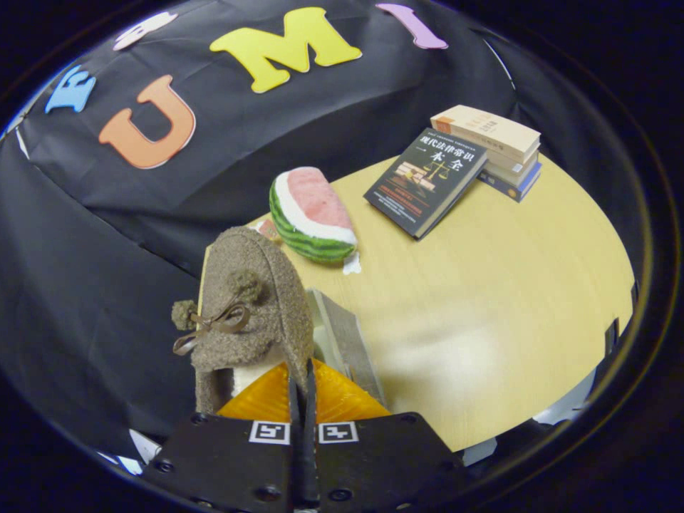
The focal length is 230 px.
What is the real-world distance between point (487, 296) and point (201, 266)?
3.370 ft

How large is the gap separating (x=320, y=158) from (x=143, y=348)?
1.00 meters

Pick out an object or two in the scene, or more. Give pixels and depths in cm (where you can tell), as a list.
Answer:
- storage box (344, 342)
- wooden table (489, 299): 33.3 cm
- brown fuzzy shoe (258, 299)
- toy watermelon slice (311, 214): 42.3 cm
- dark book (427, 179): 43.8 cm

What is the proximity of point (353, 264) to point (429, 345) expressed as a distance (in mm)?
241

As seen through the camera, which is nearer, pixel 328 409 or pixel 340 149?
pixel 328 409

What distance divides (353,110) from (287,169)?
11.83 inches

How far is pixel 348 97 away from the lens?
0.51 m

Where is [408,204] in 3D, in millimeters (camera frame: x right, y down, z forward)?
(140, -123, 450)

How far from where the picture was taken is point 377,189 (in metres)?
0.51

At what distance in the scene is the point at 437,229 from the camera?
1.500 ft

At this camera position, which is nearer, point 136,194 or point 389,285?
point 389,285

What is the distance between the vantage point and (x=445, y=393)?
271mm

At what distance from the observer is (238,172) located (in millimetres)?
611

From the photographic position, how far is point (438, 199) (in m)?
0.41

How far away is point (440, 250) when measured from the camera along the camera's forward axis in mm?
428

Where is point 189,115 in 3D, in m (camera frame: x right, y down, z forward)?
(-0.403, -0.466, 0.409)

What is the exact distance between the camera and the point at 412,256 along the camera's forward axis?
1.459 ft

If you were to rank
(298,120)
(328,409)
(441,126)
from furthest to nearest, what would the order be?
1. (298,120)
2. (441,126)
3. (328,409)
